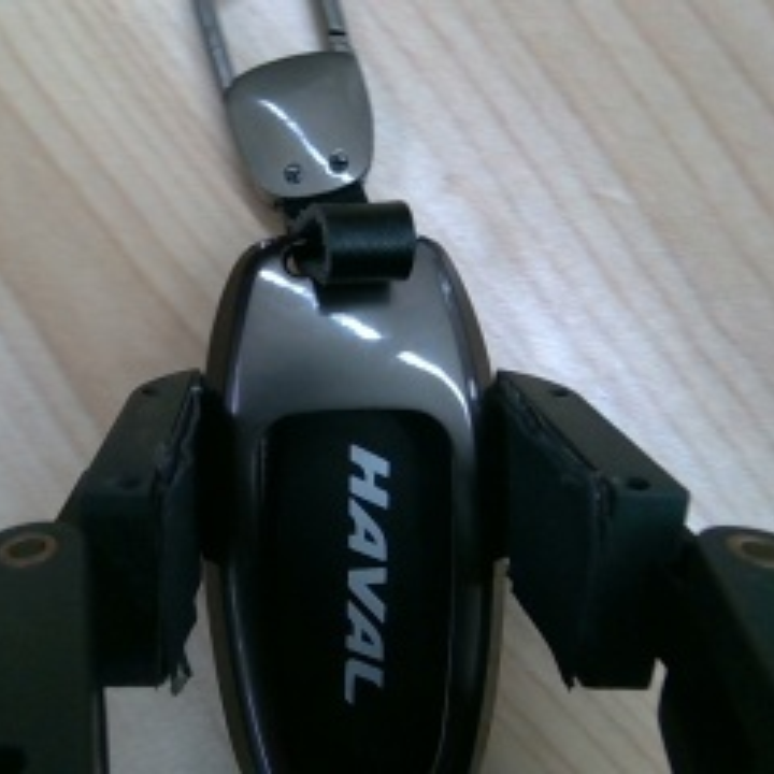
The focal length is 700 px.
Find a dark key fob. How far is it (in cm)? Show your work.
Pixel: (349, 540)
Endpoints: (208, 510), (475, 500)
Size in pixels = sqrt((475 - 208)^2 + (510 - 500)^2) = 267 px
True size ≈ 3.1 cm
Depth = focal length * true size / size in pixels = 700 * 3.1 / 267 = 8.1 cm
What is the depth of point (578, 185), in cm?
10.9
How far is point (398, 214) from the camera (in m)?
0.07
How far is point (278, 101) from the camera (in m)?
0.10
